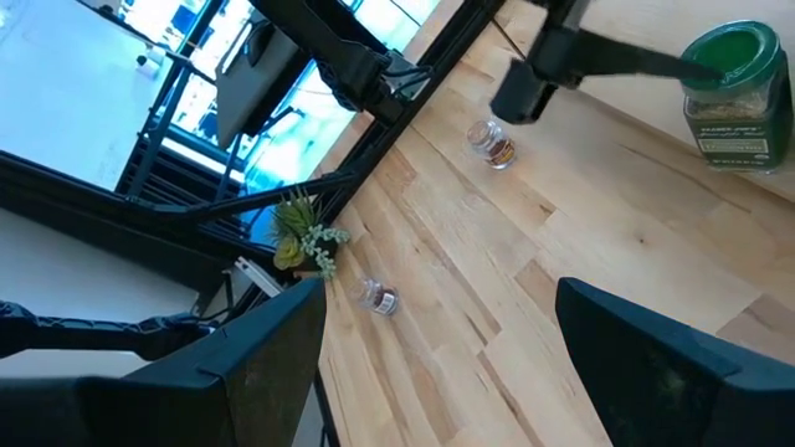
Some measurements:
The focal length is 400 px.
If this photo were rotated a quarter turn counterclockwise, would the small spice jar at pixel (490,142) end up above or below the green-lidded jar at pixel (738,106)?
below
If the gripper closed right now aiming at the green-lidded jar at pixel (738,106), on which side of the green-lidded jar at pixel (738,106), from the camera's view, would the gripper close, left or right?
left
